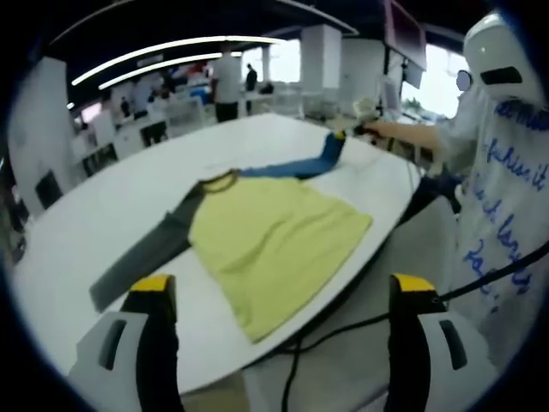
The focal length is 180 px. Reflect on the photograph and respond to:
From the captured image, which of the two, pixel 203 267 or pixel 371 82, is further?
pixel 371 82

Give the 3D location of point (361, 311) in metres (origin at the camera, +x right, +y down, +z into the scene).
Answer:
(0.141, 0.194, 0.260)

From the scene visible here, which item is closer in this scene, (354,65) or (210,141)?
(210,141)

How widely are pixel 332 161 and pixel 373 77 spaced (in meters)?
4.42

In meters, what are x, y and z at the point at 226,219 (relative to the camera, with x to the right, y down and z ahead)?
(-0.133, 0.041, 0.416)

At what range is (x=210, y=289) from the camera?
0.28 metres

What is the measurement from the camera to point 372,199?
0.48 meters

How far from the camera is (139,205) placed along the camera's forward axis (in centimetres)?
45.5

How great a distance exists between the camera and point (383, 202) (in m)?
0.47

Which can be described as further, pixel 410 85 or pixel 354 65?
pixel 354 65

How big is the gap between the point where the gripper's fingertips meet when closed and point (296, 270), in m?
0.21

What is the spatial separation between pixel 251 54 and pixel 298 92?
13.038ft

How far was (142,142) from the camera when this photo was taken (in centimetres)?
169.4

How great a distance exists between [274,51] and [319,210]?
5955 mm

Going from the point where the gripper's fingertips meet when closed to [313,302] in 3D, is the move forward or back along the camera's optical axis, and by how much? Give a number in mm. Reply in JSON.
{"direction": "forward", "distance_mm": 145}

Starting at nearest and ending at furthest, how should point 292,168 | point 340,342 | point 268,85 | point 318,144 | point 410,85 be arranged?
point 340,342
point 292,168
point 318,144
point 410,85
point 268,85

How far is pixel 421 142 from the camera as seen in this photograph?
0.38 m

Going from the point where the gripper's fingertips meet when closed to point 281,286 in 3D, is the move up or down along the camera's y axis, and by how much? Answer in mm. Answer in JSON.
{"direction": "down", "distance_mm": 95}

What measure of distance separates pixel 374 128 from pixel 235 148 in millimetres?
573

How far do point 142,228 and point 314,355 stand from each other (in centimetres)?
48.6

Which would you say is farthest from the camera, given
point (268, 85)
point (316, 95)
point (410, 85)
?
point (316, 95)

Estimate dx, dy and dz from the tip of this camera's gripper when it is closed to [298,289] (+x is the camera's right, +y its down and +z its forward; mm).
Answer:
(30, 100, 163)

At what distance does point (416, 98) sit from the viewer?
2.34 m

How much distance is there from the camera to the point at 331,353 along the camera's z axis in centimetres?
20.0

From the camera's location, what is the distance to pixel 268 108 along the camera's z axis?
2237 millimetres

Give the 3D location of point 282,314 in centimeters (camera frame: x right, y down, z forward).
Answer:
(0.1, 17.9, 25.1)

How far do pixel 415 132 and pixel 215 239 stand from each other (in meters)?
0.58
